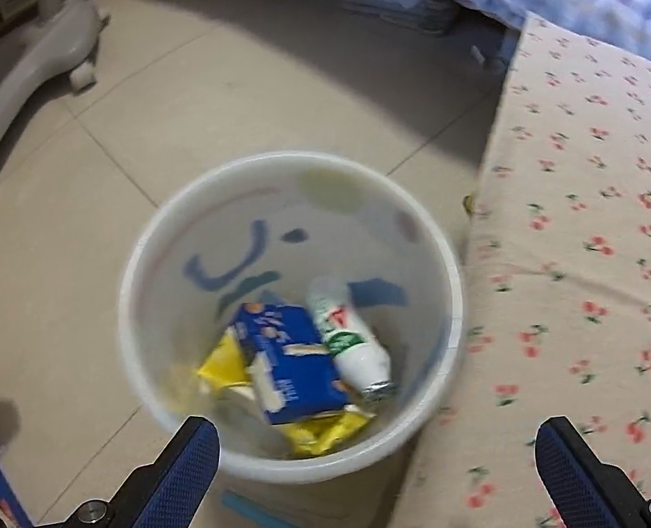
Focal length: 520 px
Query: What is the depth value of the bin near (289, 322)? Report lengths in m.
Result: 0.319
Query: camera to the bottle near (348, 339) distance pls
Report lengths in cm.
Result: 30.8
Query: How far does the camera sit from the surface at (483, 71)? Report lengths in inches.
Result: 30.1
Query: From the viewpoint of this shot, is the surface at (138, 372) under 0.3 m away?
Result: Yes
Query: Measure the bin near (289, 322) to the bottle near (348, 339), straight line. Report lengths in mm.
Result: 46
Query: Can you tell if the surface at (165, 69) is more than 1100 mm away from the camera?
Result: No
